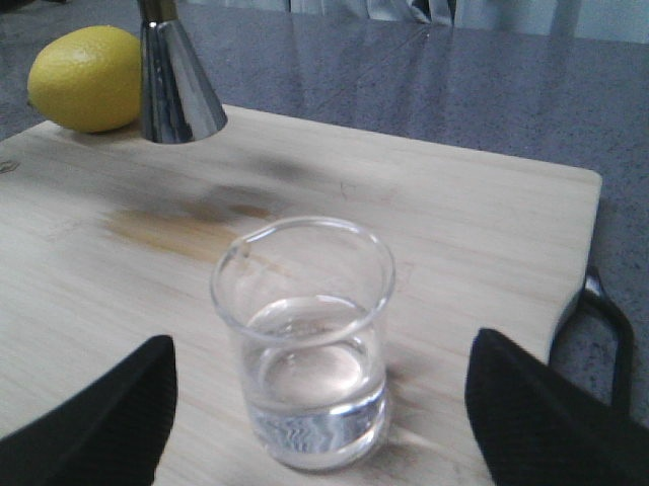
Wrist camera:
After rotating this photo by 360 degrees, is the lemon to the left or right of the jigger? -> Left
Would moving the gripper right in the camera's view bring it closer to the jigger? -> No
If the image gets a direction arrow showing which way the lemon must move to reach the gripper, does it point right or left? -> Right
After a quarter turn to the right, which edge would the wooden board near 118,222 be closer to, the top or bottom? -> Top
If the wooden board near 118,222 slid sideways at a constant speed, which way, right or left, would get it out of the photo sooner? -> Left
